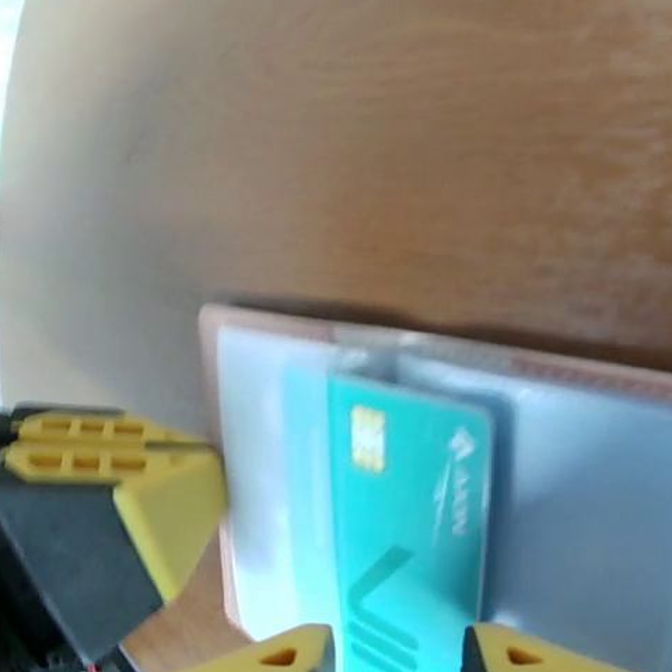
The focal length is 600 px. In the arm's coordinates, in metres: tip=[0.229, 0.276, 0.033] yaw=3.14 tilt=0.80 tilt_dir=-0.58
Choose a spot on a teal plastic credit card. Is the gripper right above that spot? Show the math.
Teal plastic credit card: at (410, 532)
Going straight down, the gripper lands at: (500, 586)
Gap right in the picture: about -0.020 m
Gap up in the picture: about 0.007 m
Picture right, in the arm's axes = (cos(yaw), sin(yaw)) = (cos(3.14), sin(3.14)) = (-1.000, 0.002)
Picture up, in the arm's axes = (-sin(yaw), cos(yaw)) = (-0.002, -1.000)
Move = gap right * picture right + gap up * picture up = -0.020 * (-1.000, 0.002) + 0.007 * (-0.002, -1.000) = (0.020, -0.007) m
New position = tip + move = (0.229, 0.276) + (0.020, -0.007) = (0.249, 0.269) m
Distance to move = sqrt(0.020^2 + (-0.007)^2) = 0.021 m
Lined up (within 0.02 m)? 0.021 >= 0.02, so no
